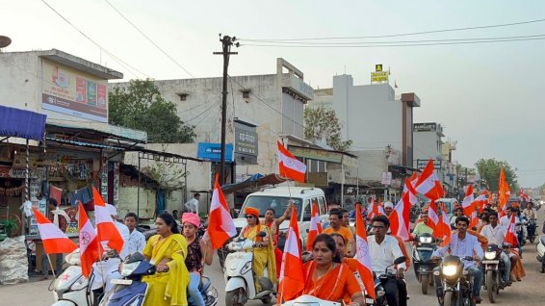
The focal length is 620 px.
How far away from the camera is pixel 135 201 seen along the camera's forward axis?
25.5m

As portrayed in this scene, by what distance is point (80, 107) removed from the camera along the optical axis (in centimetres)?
2577

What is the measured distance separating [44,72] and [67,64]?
1.30 metres

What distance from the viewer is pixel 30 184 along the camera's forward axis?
17927mm

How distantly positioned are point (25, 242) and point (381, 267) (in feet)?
29.2

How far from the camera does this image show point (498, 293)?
11.5m

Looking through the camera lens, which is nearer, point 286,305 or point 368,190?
point 286,305

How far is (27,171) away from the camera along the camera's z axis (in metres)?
14.6

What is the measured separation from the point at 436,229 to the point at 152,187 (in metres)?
16.7

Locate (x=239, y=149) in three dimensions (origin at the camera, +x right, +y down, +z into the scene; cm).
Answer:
(-193, -19, 3578)

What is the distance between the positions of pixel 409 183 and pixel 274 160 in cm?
3107

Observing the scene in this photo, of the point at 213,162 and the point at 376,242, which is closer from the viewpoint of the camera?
the point at 376,242

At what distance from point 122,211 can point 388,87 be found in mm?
58307

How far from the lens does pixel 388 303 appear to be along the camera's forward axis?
695 cm

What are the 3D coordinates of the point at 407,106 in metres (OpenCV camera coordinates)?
(17.43, -6.01, 80.49)

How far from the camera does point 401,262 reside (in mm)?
7319

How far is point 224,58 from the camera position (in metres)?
26.0

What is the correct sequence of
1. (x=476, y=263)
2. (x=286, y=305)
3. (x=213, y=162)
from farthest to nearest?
(x=213, y=162)
(x=476, y=263)
(x=286, y=305)

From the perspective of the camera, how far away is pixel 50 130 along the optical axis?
16.1 metres

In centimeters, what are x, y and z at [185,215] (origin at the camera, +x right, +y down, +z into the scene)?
(-105, 75, 738)

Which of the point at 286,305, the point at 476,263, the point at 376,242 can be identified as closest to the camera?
the point at 286,305

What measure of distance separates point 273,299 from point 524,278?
6.67 meters

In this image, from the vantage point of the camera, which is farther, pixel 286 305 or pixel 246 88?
pixel 246 88
